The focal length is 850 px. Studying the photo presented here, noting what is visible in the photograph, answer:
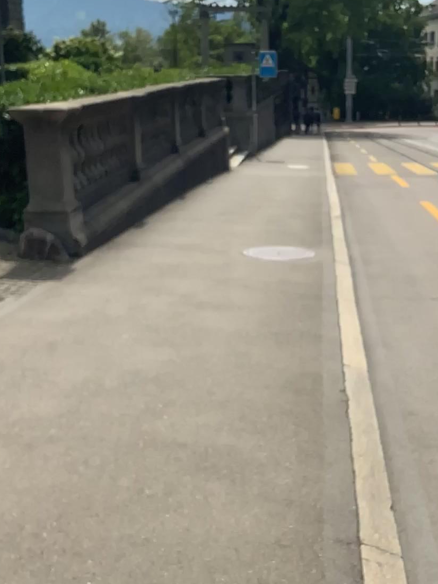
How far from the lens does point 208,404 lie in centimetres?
401

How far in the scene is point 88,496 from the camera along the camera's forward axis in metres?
3.11

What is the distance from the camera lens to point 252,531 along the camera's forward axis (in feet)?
9.41

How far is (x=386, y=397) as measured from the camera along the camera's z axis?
4231mm

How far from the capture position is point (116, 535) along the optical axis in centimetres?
283

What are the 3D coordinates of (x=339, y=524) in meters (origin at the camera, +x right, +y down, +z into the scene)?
(0.42, 0.80, 2.94)

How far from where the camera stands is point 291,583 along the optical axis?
256 centimetres

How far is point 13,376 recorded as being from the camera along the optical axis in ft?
14.6

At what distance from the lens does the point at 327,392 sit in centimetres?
423

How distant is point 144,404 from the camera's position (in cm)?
400
